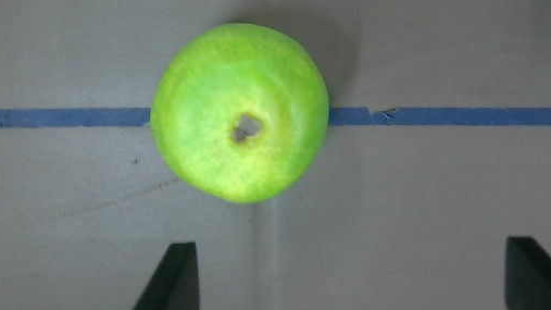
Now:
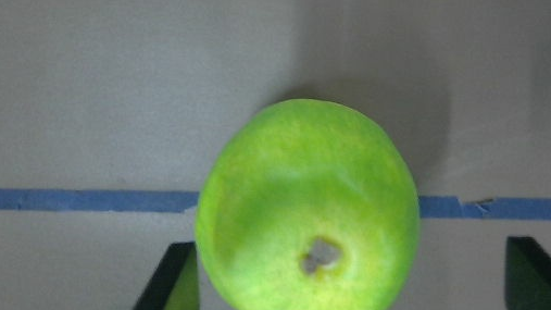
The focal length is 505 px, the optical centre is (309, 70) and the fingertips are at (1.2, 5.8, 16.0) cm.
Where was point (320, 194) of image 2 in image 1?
[245, 80]
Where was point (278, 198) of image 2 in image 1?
[213, 84]
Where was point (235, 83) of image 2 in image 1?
[184, 15]
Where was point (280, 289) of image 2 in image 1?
[216, 155]
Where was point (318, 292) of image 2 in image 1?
[246, 156]
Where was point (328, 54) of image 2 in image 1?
out of view
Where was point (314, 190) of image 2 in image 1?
[241, 78]
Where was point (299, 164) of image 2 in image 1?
[229, 59]
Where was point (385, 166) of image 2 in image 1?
[297, 64]
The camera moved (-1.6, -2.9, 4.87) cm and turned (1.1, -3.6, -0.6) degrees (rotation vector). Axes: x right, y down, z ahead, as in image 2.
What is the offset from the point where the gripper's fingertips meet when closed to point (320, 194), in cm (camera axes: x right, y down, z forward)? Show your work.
In image 1: (245, 80)
Lens distortion: small
Without the rotation = (245, 80) rotated by (-1.1, 3.6, 0.6) degrees = (277, 89)
Disparity in y = 89 - 194 = -105 px
Pixels from centre = 89 - 70 = 19 px
Depth = (focal length · move down - pixels from centre · move ahead) / disparity = (505 · (-2.9) - 19 · 4.87) / (-105) = (-1464.5 - 92.53) / (-105) = -1557.03 / (-105) = 14.8 cm
Right of the camera = (x - centre x) · depth / focal length = (320 - 309) · 14.8 / 505 = 0.3 cm
Down from the camera = (y - centre y) · depth / focal length = (194 - 70) · 14.8 / 505 = 3.6 cm
From the fingertips = (right, down, depth) - fingertips = (0.3, 3.6, 14.8) - (1.2, 5.8, 16.0) = (-0.9, -2.2, -1.2) cm
Would closing now pinch that exact spot? no
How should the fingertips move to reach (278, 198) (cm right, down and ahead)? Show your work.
In image 1: (213, 84)
Lens distortion: small
Without the rotation = (213, 84) rotated by (-1.1, 3.6, 0.6) degrees = (245, 93)
Disparity in y = 93 - 198 = -105 px
Pixels from centre = 93 - 70 = 23 px
Depth = (focal length · move down - pixels from centre · move ahead) / disparity = (505 · (-2.9) - 23 · 4.87) / (-105) = (-1464.5 - 112.01) / (-105) = -1576.51 / (-105) = 15.0 cm
Right of the camera = (x - centre x) · depth / focal length = (278 - 309) · 15.0 / 505 = -0.9 cm
Down from the camera = (y - centre y) · depth / focal length = (198 - 70) · 15.0 / 505 = 3.8 cm
From the fingertips = (right, down, depth) - fingertips = (-0.9, 3.8, 15.0) - (1.2, 5.8, 16.0) = (-2.1, -2.0, -1.0) cm
Would closing now pinch that exact spot? no
